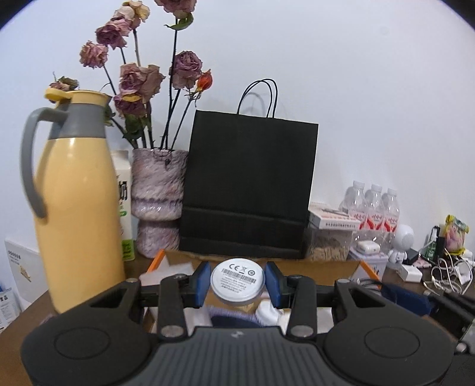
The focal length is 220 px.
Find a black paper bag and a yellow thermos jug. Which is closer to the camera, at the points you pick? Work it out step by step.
Black paper bag: pixel (249, 187), depth ≈ 43.0 cm
Yellow thermos jug: pixel (74, 208), depth ≈ 20.7 cm
Depths: 20.7 < 43.0
Answer: yellow thermos jug
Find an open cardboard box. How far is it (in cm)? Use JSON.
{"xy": [332, 266], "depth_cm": 32.8}
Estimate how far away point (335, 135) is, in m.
0.50
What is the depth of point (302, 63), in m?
0.46
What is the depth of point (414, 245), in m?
0.57
